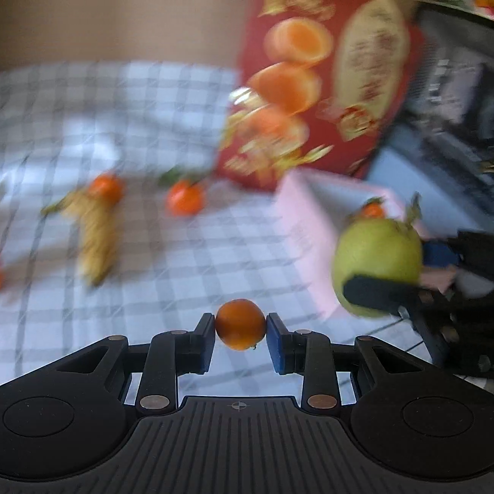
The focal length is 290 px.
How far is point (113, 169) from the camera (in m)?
0.340
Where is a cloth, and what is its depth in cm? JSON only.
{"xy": [39, 131], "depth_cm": 29.4}
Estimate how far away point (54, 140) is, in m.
0.307
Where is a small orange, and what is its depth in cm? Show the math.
Pixel: (240, 319)
Edge pixels: (240, 299), (240, 350)
Apparent span = 350 - 299 = 51 px
Physical span: about 2.7 cm
Depth = focal length * physical span / apparent span = 290 * 2.7 / 51 = 15.4 cm
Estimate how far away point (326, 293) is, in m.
0.277
